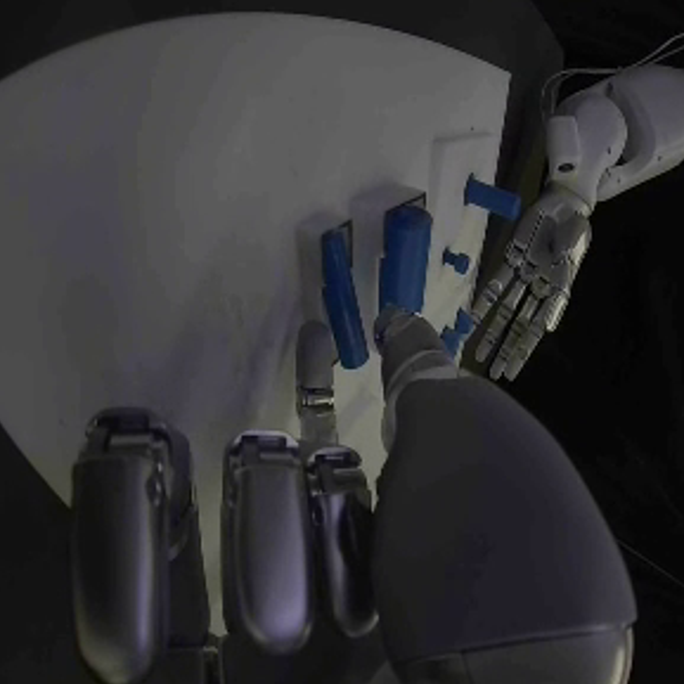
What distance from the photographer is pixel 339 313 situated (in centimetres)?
13.8

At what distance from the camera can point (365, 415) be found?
231mm

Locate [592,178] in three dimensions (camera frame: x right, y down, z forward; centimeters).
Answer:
(27.1, -16.0, 27.5)

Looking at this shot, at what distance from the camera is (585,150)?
27.1cm

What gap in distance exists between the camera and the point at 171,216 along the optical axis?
0.296ft

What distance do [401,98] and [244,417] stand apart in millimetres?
152

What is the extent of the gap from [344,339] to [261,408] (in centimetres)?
4.6

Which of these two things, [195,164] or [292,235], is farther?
[292,235]

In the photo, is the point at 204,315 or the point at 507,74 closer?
the point at 204,315

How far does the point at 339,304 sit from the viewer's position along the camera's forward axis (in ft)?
0.449

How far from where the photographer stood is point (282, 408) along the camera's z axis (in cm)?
15.8

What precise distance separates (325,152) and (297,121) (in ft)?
0.062

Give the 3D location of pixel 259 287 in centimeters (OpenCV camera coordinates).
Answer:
(-3.3, -1.8, 12.6)

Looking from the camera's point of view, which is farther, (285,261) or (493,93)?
(493,93)

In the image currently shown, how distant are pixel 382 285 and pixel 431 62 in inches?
4.61

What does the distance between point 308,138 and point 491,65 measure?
21.3cm

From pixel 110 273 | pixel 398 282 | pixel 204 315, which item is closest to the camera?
pixel 110 273

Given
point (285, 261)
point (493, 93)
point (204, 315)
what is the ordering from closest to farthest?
point (204, 315) → point (285, 261) → point (493, 93)

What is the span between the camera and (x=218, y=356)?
0.119 m

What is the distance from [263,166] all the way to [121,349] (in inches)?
2.70

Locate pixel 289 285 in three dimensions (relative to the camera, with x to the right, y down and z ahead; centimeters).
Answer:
(-2.3, -2.0, 13.8)

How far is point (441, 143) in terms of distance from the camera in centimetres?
19.6

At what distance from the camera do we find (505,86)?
10.18 inches
